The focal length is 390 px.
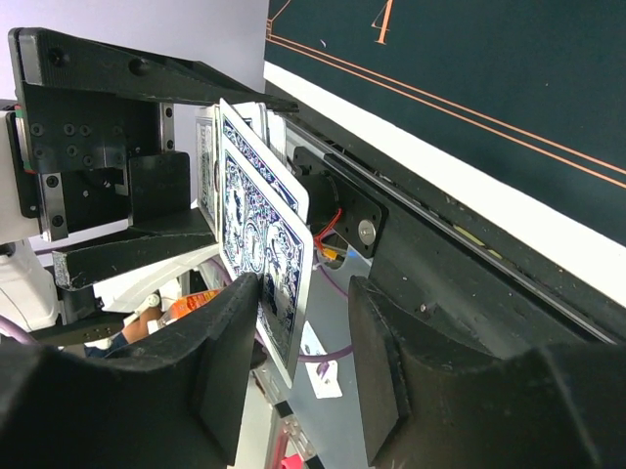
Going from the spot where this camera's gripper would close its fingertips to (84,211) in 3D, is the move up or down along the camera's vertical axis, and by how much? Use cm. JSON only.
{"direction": "up", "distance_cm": 3.0}

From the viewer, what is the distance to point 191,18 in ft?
1.875

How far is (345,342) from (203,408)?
49.2 cm

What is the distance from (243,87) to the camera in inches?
8.49

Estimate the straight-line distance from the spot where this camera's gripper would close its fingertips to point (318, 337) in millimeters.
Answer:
481

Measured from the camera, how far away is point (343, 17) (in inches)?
16.92

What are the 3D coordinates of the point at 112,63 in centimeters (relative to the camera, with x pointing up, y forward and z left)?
(7.8, 17.4, 9.0)

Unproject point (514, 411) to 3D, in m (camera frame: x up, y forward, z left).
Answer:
(-0.017, 0.036, -0.019)

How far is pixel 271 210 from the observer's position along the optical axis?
0.423ft

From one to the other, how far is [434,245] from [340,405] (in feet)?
1.092

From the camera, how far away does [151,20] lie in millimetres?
549

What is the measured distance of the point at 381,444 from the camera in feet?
0.259

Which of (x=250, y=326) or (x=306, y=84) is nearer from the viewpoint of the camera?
(x=250, y=326)

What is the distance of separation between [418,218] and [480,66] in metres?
0.148

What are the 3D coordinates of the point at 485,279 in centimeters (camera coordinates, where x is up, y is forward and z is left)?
(-4.0, 32.8, -15.0)

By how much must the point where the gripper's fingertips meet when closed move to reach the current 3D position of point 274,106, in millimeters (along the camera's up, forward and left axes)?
(86, 55, 16)

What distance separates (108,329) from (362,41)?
1.493 feet

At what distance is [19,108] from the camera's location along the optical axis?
167 millimetres

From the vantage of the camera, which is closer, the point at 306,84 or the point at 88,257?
the point at 88,257

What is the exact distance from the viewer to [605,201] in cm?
24.0

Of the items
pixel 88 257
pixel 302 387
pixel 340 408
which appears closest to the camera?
pixel 88 257

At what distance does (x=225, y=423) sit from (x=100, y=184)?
16.7 cm

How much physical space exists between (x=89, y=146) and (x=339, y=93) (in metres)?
0.330

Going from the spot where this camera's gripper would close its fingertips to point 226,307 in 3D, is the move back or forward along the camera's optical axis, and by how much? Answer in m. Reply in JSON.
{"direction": "back", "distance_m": 0.045}

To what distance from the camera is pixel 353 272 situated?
1.638 feet

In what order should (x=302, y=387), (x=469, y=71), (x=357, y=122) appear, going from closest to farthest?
(x=469, y=71), (x=357, y=122), (x=302, y=387)

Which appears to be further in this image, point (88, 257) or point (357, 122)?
point (357, 122)
